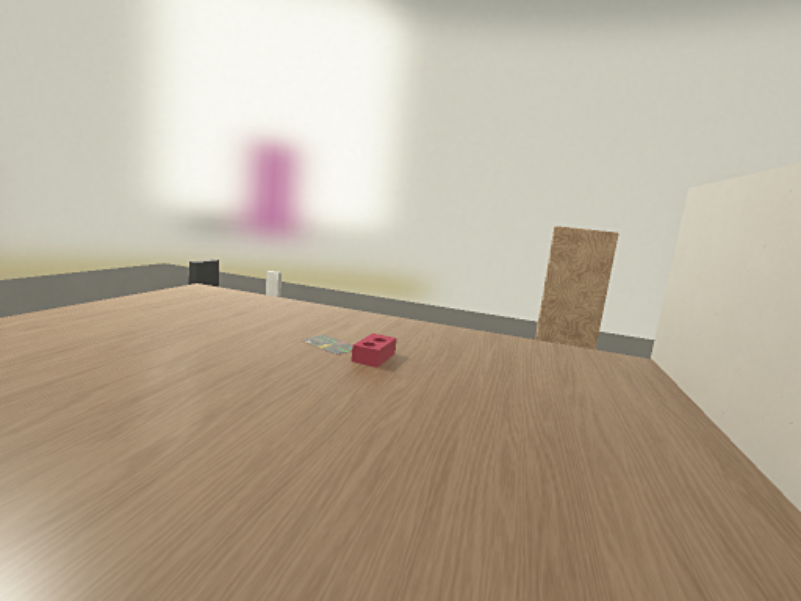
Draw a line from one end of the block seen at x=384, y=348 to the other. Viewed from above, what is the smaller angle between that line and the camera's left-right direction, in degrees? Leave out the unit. 71
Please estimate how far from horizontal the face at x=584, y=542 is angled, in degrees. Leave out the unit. 0
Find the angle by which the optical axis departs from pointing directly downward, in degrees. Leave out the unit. 79
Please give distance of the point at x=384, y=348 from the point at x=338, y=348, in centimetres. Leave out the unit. 9
